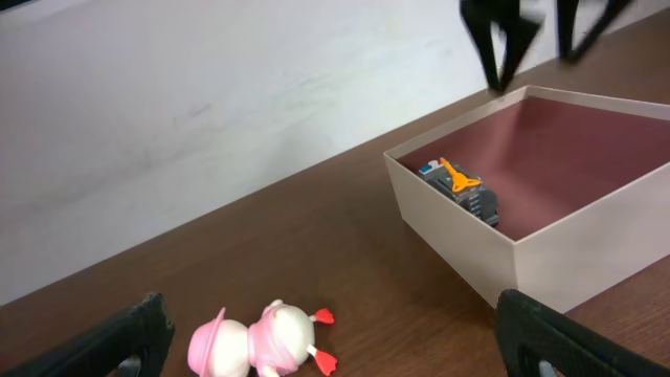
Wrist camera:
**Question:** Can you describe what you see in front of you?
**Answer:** A white and pink plush toy with red feet lies on a dark brown wooden surface near an open box holding a grey and orange toy-like object, with a white wall behind and black gripper fingers at the edges.

**Question:** From this vantage point, how far off is the container at pixel <544, 251>?
**Answer:** 226 millimetres

**Question:** How far back from the lens is the pink duck toy at pixel <257, 340>?
**Answer:** 280 millimetres

**Question:** What is the distance between the camera and the spot at <620, 122>?
**Answer:** 288 millimetres

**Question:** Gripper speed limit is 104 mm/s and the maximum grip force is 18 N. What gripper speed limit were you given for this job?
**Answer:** 104 mm/s

**Question:** What's the camera's distance to the point at pixel <461, 189>?
**Answer:** 308 millimetres

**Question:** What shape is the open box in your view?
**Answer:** Rectangular

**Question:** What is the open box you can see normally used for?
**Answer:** Holding or storing things

